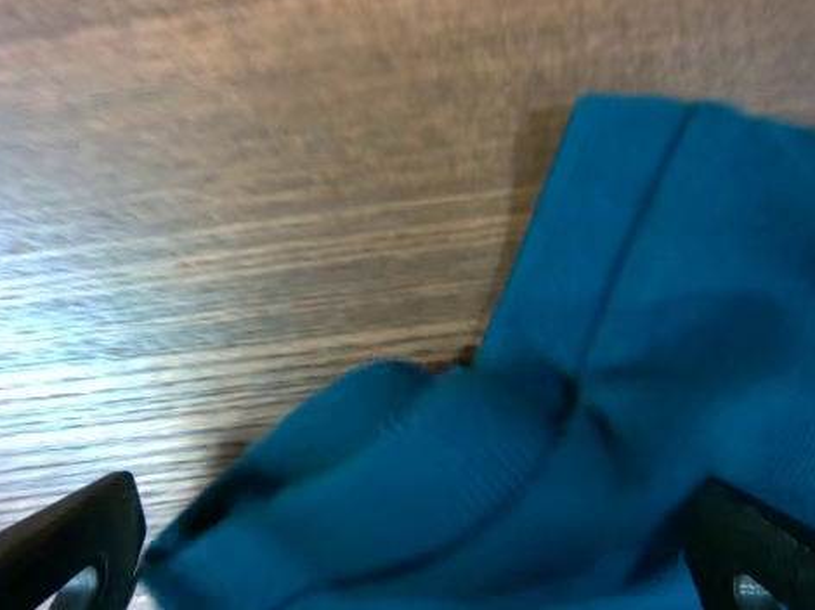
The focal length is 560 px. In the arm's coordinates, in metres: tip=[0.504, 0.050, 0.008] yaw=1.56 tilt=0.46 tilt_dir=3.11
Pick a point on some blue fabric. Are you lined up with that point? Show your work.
Blue fabric: pixel (734, 338)
Spot straight below the gripper: (421, 487)
Error right in the picture ≈ 0.058 m
Error up in the picture ≈ 0.027 m
Picture right, in the arm's axes = (cos(yaw), sin(yaw)) = (cos(1.56), sin(1.56)) = (0.011, 1.000)
Picture up, in the arm's axes = (-sin(yaw), cos(yaw)) = (-1.000, 0.011)
Move = error right · picture right + error up · picture up = 0.058 · (0.011, 1.000) + 0.027 · (-1.000, 0.011) = (-0.026, 0.058) m
Target = tip + move = (0.504, 0.050) + (-0.026, 0.058) = (0.478, 0.108) m
Distance to move = √((-0.026)² + 0.058²) = 0.064 m
Lined up (within 0.02 m)? 0.064 ≥ 0.02, so no
